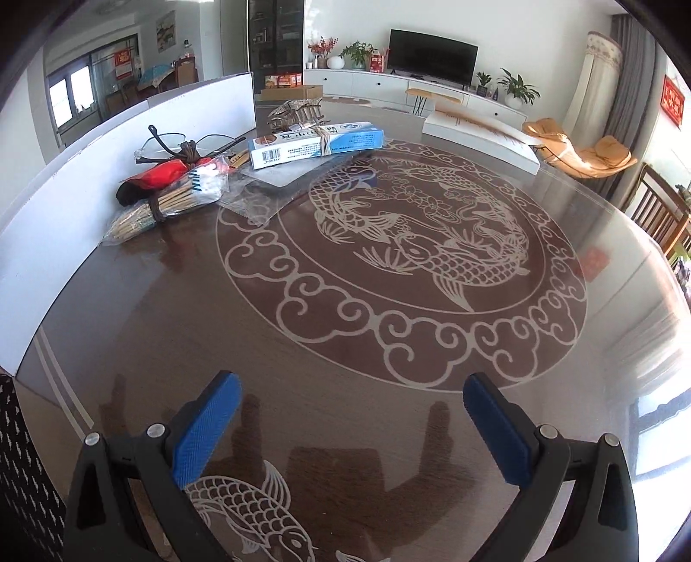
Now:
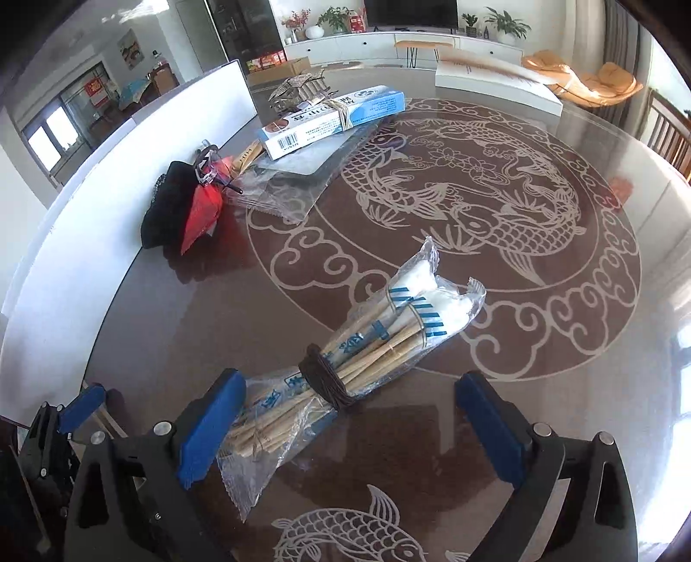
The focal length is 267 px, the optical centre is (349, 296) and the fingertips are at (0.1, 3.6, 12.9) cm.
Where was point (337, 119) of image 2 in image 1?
[318, 144]
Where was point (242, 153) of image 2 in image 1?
[231, 158]
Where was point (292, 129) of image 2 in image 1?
[277, 145]
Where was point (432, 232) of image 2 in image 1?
[373, 251]
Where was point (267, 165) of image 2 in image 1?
[248, 172]
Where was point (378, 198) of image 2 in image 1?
[334, 217]
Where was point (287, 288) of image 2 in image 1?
[234, 275]
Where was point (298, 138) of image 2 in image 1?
[280, 154]
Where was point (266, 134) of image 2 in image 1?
[254, 145]
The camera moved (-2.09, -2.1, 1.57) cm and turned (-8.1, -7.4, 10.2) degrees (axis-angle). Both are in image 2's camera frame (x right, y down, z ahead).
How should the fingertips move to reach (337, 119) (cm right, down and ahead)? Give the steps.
Same point in image 1: (318, 144)
Lens distortion: too large to triangulate
Estimated depth ≈ 20.2 cm
Right of the camera ≈ -1.1 cm
Down from the camera ≈ -15.9 cm
From the fingertips = (right, down, depth) - fingertips = (-1.1, -15.9, 20.2) - (0.1, 3.6, 12.9) = (-1.2, -19.5, 7.3) cm
Between the fingers? no
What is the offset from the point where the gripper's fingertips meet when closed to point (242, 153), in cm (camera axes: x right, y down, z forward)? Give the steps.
Same point in image 1: (231, 158)
Lens distortion: too large to triangulate
Estimated depth ≈ 23.7 cm
Right of the camera ≈ -11.3 cm
Down from the camera ≈ -15.2 cm
From the fingertips = (right, down, depth) - fingertips = (-11.3, -15.2, 23.7) - (0.1, 3.6, 12.9) = (-11.4, -18.8, 10.8) cm
Between the fingers? no
